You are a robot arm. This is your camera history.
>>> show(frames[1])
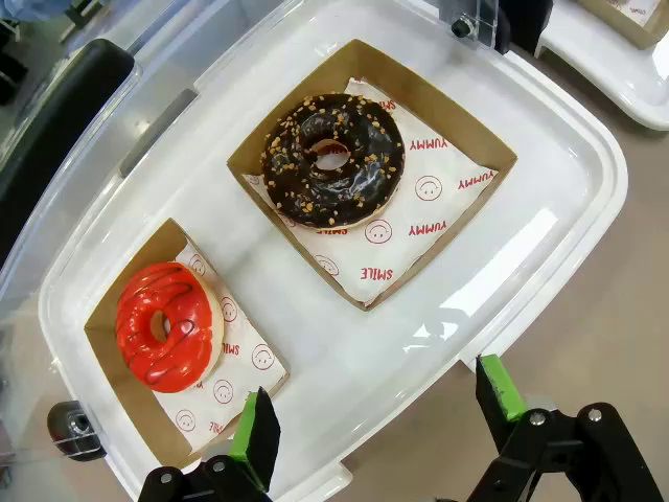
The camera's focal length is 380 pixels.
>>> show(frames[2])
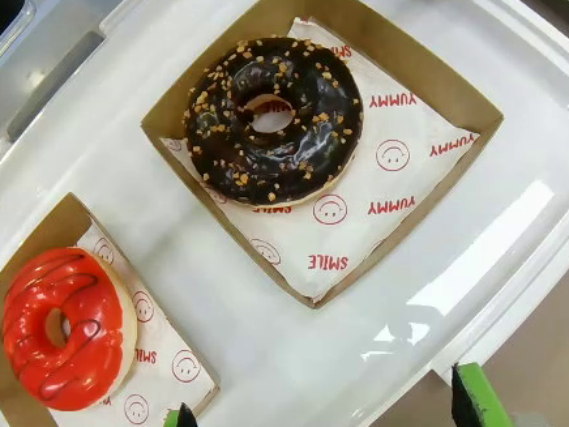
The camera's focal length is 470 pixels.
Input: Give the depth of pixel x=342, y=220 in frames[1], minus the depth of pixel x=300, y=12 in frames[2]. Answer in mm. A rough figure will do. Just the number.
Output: -40
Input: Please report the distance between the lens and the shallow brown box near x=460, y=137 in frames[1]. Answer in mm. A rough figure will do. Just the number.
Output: 248
